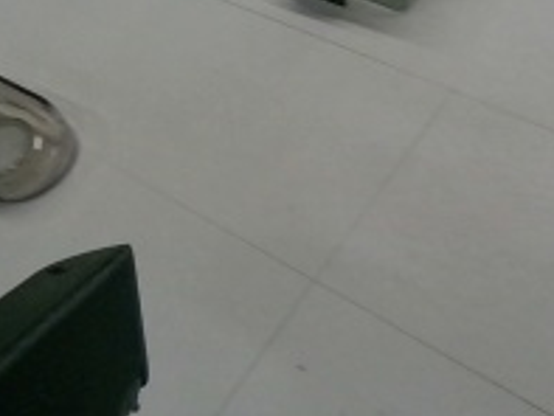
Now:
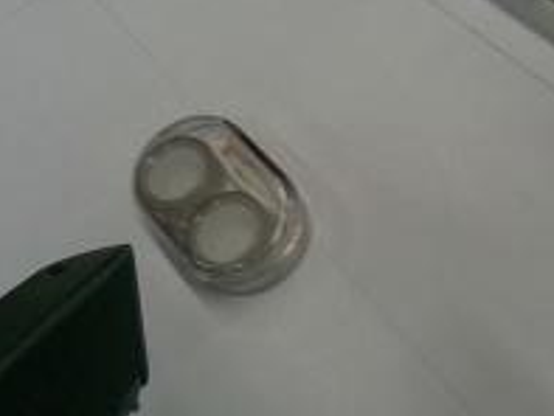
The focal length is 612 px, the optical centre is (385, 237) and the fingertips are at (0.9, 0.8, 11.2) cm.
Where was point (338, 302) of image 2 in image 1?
[107, 185]
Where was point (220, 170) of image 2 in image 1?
out of view
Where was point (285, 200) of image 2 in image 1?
[50, 120]
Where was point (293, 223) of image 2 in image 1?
[59, 136]
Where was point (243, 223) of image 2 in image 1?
[14, 139]
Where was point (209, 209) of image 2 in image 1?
out of view
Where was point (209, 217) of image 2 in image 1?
out of view
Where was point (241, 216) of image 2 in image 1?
[13, 134]
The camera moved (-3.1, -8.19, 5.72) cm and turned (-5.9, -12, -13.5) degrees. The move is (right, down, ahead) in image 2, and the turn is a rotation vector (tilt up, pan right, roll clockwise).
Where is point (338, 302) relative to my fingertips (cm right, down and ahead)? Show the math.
Match in image 1: (107, 185)
Lens distortion: small
With the camera's turn undone = (107, 185) rotated by (5.9, 12, 13.5) degrees = (271, 80)
Disparity in y = 80 - 302 = -222 px
Pixels from centre = 80 - 237 = -157 px
Depth = (focal length · move down - pixels from centre · move ahead) / disparity = (612 · (-8.19) - (-157) · 5.72) / (-222) = (-5012.28 - (-898.04)) / (-222) = -4114.24 / (-222) = 18.5 cm
Right of the camera = (x - centre x) · depth / focal length = (338 - 385) · 18.5 / 612 = -1.4 cm
Down from the camera = (y - centre y) · depth / focal length = (302 - 237) · 18.5 / 612 = 2.0 cm
Offset = (right, down, depth) - fingertips = (-1.4, 2.0, 18.5) - (0.9, 0.8, 11.2) = (-2.3, 1.2, 7.3) cm
Between the fingers? no
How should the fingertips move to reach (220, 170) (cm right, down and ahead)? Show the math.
Match in image 1: out of view, so can't triangulate
Depth ≈ 19.1 cm
Right of the camera = (x - centre x) · depth / focal length = (220 - 385) · 19.1 / 612 = -5.1 cm
Down from the camera = (y - centre y) · depth / focal length = (170 - 237) · 19.1 / 612 = -2.1 cm
Offset = (right, down, depth) - fingertips = (-5.1, -2.1, 19.1) - (0.9, 0.8, 11.2) = (-6.0, -2.9, 7.9) cm
Between the fingers? no
